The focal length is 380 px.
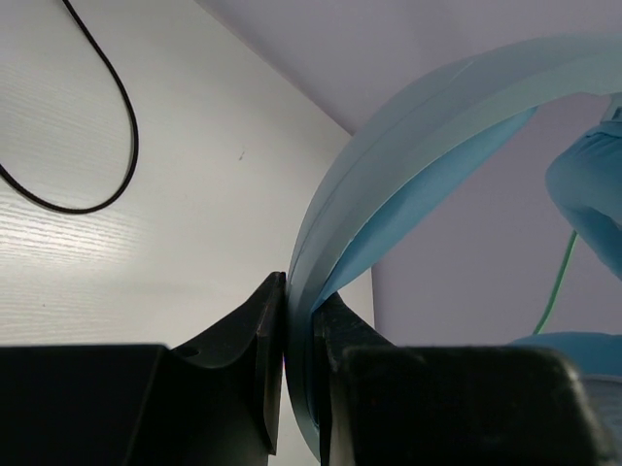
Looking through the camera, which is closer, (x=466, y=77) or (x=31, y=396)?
(x=31, y=396)

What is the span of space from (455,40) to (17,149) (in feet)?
2.01

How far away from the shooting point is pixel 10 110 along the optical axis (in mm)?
301

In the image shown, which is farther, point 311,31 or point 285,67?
point 285,67

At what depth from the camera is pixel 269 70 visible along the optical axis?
0.63 metres

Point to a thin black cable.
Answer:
[127, 105]

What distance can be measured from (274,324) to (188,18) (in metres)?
0.51

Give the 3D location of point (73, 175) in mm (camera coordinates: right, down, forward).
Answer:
(-215, -57, 337)

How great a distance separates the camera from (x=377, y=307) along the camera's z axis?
2.929 ft

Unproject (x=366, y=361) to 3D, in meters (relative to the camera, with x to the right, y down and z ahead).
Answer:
(0.005, 0.011, 0.033)

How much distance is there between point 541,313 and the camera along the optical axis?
2.364 ft

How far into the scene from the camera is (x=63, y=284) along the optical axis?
1.046ft

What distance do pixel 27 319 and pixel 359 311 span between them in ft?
1.99

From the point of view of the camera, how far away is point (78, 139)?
0.34 meters

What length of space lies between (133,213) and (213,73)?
24.2 centimetres

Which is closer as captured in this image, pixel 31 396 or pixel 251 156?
pixel 31 396

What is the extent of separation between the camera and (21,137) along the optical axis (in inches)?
12.05

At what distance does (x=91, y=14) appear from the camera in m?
0.37
